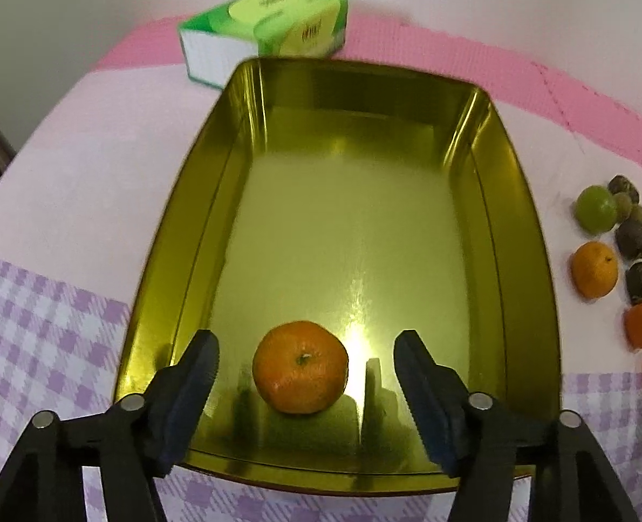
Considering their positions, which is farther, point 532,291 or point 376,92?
point 376,92

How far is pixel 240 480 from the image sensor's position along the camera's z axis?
89 mm

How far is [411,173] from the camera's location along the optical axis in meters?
0.211

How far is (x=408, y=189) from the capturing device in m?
0.205

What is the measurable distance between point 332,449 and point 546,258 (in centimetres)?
13.3

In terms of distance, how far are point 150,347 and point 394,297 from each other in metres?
0.122

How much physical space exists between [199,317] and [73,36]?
591 millimetres

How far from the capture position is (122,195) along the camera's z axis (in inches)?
7.81

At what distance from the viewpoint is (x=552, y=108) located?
0.903ft

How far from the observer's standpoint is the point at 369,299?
0.171 metres

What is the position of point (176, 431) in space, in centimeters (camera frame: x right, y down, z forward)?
(-3.6, 4.3, 7.1)

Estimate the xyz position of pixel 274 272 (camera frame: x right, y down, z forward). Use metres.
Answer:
(-0.024, 0.006, 0.175)

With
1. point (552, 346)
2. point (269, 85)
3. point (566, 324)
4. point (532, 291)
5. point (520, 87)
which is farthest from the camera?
point (520, 87)

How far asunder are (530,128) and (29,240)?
1.436ft

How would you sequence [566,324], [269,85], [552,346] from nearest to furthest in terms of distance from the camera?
[552,346] < [566,324] < [269,85]

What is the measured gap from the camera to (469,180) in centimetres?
21.2

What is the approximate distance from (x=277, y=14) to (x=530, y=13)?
329 millimetres

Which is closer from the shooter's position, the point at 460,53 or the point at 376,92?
the point at 376,92

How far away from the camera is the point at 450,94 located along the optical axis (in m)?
0.203

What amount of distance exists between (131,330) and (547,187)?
0.290m

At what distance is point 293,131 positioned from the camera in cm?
22.4

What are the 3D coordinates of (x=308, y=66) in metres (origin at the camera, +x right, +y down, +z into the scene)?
(-0.008, -0.133, 0.200)
